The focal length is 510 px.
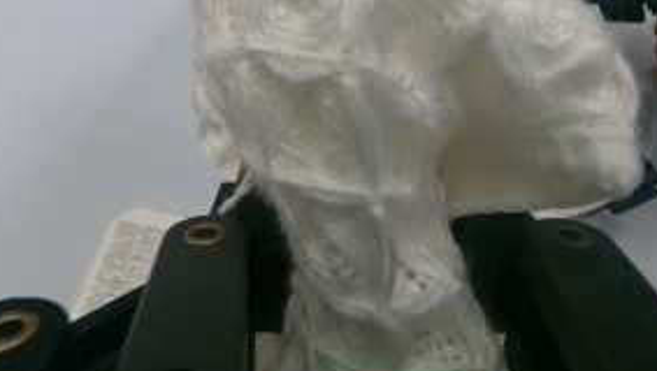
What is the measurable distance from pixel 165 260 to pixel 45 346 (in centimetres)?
1.8

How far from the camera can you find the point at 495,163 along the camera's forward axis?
0.243 feet

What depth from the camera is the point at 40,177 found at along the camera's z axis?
211mm

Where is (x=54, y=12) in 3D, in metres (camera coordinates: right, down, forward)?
(-0.138, -0.087, 0.249)

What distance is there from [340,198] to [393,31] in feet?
0.075

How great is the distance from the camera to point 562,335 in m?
0.063

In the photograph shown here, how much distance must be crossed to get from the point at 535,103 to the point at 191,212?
0.561ft

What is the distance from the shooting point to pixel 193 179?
0.218m

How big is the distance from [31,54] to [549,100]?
24.8 cm

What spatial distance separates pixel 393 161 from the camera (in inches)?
2.65

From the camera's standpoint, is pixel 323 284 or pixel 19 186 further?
pixel 19 186

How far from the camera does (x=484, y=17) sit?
0.060 metres

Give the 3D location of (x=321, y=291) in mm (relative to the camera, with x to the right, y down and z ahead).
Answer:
(-1, 15, 74)

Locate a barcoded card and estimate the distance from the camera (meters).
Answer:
(119,256), 0.201 meters

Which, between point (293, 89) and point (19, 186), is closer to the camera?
point (293, 89)

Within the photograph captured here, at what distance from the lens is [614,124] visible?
0.065 meters

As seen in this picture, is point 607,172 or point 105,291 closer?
point 607,172

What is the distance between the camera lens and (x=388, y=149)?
67 millimetres
